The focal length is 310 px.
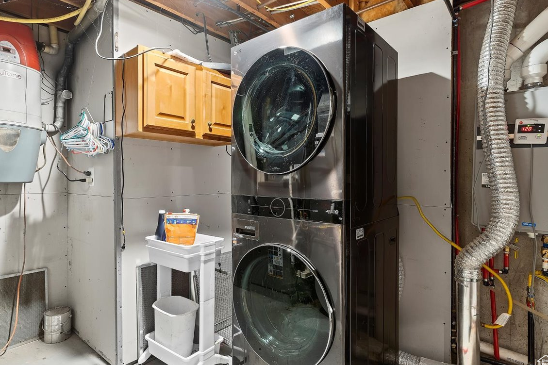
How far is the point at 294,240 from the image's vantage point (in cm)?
148

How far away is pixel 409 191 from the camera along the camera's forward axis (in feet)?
6.84

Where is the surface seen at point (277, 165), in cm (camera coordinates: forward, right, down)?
(151, 2, -8)

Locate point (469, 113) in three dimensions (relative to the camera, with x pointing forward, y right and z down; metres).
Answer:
(1.99, 1.23, -0.43)

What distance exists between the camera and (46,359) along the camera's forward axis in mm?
2302

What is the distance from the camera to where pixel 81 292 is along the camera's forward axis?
101 inches

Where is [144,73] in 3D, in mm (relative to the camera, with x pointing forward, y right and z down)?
(2007, -848, -716)

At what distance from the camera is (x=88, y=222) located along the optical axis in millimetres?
2483

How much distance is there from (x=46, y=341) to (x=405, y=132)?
3235 millimetres

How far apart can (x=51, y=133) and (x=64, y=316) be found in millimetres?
1555

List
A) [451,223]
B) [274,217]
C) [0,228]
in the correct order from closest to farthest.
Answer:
[274,217] < [451,223] < [0,228]

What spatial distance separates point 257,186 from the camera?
162 centimetres

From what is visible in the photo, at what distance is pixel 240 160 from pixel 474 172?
139cm

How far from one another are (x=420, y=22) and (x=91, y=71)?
7.92 feet

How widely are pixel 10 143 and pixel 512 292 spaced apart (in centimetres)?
335

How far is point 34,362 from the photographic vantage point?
227 centimetres

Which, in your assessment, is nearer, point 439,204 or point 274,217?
point 274,217

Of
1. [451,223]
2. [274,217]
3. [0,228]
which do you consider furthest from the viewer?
[0,228]

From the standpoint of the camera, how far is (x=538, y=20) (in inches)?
66.3

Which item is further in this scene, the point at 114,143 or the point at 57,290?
the point at 57,290

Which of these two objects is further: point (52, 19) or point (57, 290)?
point (57, 290)

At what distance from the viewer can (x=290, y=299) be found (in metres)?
1.53

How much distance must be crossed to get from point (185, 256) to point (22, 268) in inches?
62.5
